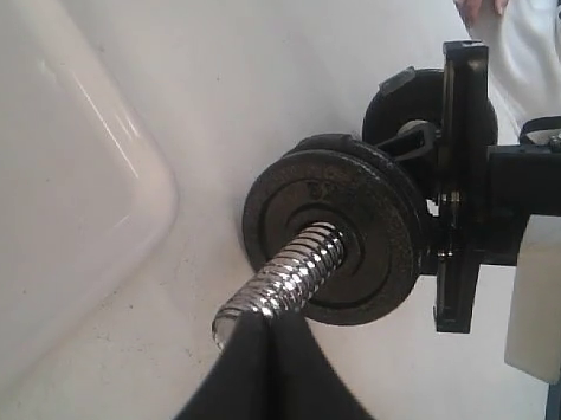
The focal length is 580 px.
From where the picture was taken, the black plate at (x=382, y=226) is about 259 millimeters away.
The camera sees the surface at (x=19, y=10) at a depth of 246 millimeters.
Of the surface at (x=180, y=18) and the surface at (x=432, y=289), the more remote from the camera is the surface at (x=432, y=289).
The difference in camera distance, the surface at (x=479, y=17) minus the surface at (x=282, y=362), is 760 millimeters.
